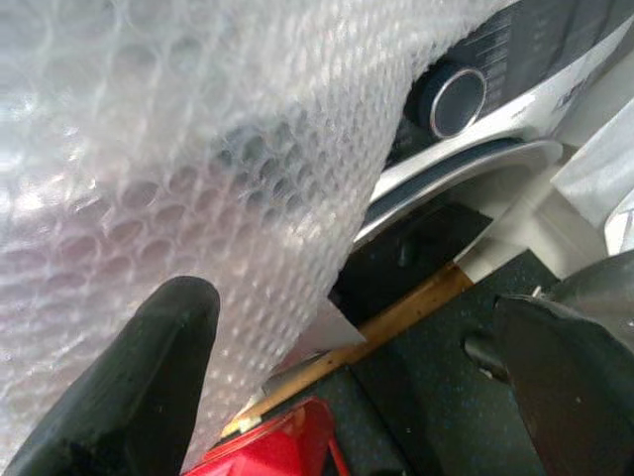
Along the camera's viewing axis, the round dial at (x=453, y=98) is 28.1 cm out.
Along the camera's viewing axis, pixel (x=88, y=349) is 10.6 cm out.
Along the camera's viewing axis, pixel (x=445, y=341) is 78.4 cm out.
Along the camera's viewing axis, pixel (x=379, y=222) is 34.9 cm out.
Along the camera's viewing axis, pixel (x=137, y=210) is 9.9 cm out.
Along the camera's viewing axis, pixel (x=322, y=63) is 13.3 cm out.
